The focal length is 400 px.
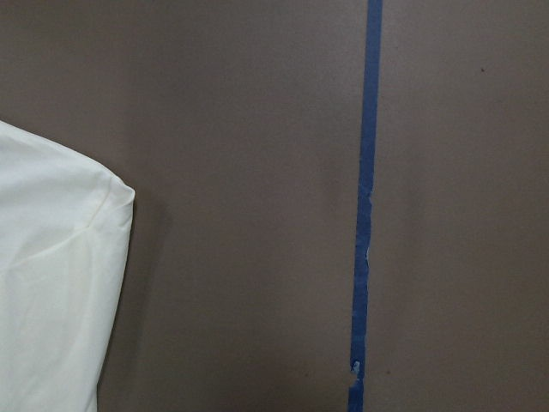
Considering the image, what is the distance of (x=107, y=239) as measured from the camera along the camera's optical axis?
0.888 feet

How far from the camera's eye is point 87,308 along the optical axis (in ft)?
0.88

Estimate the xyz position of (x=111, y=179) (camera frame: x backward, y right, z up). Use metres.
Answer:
(-0.275, -0.114, 0.017)

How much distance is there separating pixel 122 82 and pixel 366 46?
0.18 meters

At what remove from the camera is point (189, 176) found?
0.922 feet

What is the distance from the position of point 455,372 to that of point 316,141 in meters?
0.18

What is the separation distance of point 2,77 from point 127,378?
0.24m

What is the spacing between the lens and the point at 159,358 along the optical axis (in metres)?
0.28

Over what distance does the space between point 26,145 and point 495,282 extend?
1.127 ft

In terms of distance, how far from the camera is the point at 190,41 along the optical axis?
0.934 feet

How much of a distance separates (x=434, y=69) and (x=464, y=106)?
33mm

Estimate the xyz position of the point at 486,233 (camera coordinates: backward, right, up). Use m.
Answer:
(-0.270, 0.144, -0.019)

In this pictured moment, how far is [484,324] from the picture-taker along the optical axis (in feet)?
0.88

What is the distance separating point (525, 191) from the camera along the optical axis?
10.62 inches

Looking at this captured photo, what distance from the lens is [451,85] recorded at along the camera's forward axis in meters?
0.28

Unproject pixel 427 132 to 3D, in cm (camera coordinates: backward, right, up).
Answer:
(-27.4, 10.5, 5.0)

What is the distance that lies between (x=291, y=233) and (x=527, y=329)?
0.17m

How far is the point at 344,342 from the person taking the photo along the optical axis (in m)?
0.27
